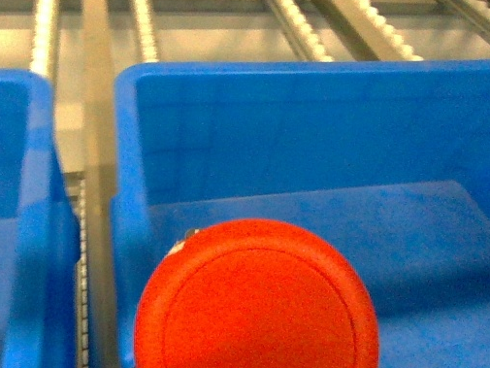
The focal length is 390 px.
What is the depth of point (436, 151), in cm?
42.9
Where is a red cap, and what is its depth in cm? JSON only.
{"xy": [256, 334], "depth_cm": 6.3}
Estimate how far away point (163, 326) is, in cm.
6.0
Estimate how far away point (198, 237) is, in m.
0.065
